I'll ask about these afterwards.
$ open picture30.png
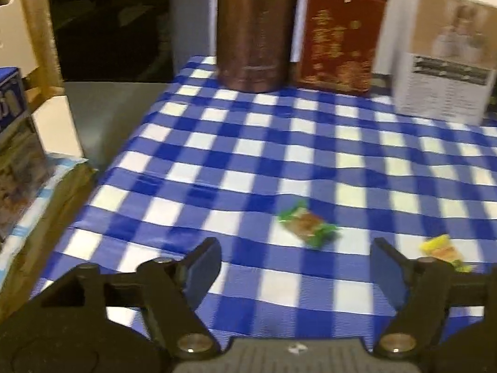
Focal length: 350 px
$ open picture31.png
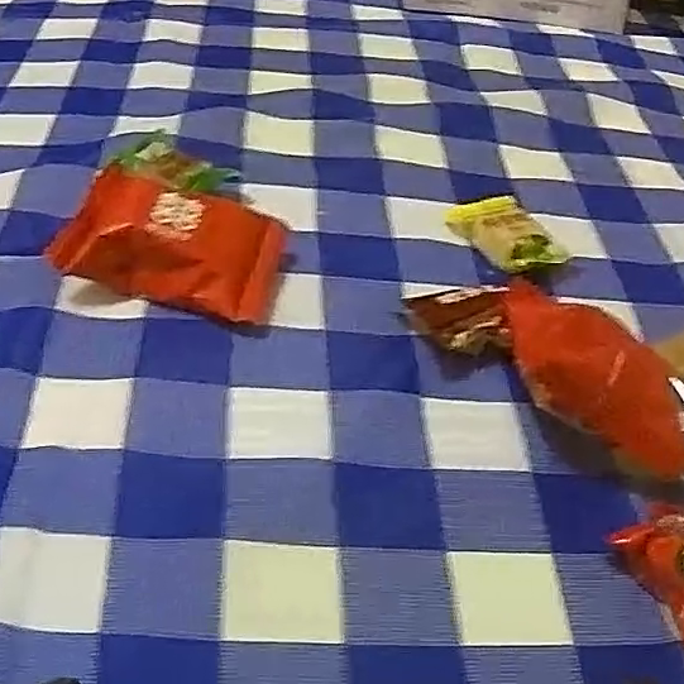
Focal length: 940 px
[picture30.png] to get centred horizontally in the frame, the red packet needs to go left.
